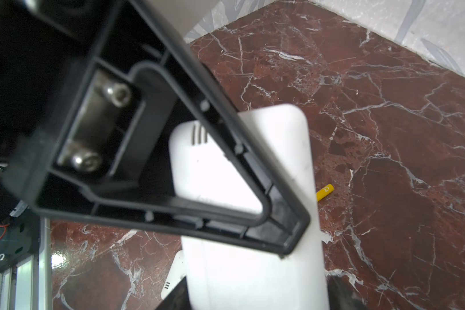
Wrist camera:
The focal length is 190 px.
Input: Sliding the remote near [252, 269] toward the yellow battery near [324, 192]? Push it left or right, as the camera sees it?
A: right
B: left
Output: A
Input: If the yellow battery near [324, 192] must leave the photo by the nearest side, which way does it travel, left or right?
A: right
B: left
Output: A
